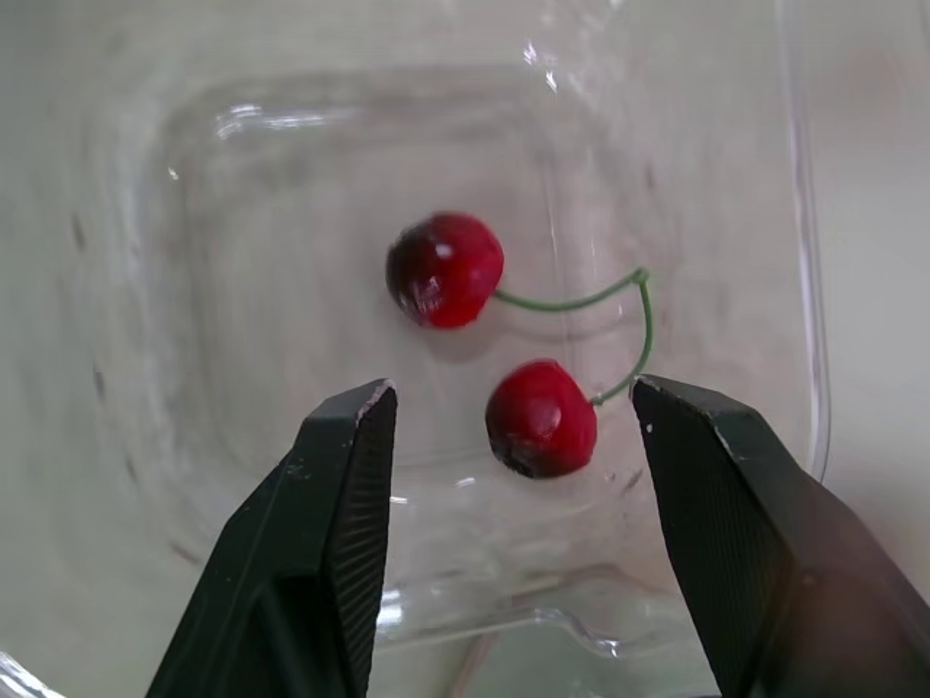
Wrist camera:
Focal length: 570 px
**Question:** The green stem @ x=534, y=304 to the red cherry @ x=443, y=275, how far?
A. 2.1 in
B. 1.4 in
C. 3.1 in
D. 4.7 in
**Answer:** B.

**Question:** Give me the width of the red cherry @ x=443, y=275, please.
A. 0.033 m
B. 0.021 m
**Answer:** A.

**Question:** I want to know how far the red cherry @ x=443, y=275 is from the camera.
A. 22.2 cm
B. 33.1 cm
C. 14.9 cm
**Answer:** C.

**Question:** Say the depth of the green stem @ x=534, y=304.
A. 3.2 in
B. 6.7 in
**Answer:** B.

